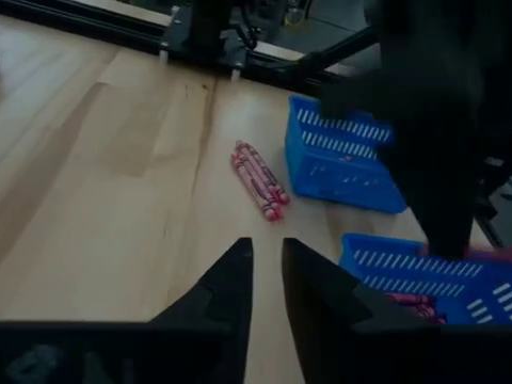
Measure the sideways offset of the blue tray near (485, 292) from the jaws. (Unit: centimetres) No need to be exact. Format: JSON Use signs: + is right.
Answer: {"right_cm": 19}
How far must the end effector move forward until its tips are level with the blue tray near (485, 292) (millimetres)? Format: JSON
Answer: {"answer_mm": 140}
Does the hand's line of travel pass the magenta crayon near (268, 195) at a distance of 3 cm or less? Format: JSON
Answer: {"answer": false}
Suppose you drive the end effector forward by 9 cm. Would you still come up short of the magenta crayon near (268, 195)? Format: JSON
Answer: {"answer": true}
